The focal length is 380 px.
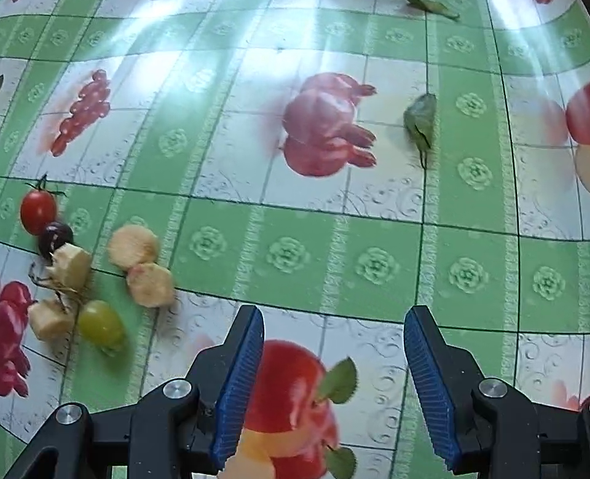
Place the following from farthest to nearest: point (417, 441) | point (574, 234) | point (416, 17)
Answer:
point (416, 17)
point (574, 234)
point (417, 441)

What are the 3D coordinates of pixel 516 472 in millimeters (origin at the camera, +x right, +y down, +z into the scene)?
(37, 42, 48)

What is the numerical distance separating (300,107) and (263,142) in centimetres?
3.7

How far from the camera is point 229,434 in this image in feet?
0.250

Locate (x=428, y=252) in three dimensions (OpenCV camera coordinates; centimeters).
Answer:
(7.5, 0.8, 20.5)

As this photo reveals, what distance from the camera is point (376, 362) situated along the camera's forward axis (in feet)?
0.617

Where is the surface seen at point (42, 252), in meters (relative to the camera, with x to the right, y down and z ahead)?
(-0.174, 0.011, 0.218)

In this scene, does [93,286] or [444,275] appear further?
[93,286]

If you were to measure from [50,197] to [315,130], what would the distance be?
0.646ft

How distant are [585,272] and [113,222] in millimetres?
308

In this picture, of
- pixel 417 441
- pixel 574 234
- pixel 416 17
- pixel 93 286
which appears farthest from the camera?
pixel 416 17

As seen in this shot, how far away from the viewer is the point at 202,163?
0.244 meters

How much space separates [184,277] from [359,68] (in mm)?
193

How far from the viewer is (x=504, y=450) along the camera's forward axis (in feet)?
0.178

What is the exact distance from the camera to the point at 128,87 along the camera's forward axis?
11.16 inches

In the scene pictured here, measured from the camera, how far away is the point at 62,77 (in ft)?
1.008

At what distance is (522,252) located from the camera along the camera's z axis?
0.196 metres

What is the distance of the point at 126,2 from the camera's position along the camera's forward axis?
32.7 centimetres

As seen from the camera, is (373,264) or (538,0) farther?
(538,0)

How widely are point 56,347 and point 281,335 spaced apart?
156 mm

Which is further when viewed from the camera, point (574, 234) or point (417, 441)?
point (574, 234)

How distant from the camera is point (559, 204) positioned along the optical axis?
20.0 cm

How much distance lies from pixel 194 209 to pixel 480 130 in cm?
19.8
